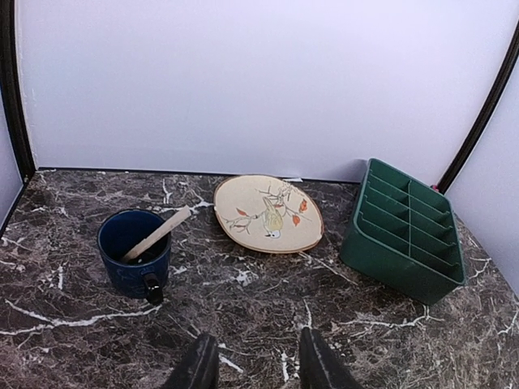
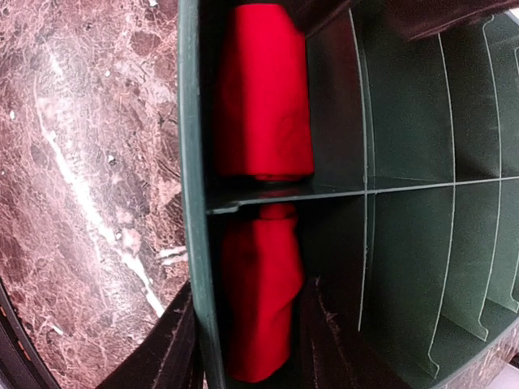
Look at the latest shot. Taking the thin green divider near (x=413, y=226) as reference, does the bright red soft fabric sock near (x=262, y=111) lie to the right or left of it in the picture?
left

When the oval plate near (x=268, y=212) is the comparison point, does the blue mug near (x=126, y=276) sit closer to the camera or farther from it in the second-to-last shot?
closer

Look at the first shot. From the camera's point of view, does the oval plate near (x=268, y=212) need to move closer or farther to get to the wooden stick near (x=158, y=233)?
closer

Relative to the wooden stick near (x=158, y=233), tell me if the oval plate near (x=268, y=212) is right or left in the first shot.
right

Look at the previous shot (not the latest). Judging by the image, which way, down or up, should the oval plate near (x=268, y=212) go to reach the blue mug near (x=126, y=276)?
down

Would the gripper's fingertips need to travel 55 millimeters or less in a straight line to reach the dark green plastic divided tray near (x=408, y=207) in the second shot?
nope

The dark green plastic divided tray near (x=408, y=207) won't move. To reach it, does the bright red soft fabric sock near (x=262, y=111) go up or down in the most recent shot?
down

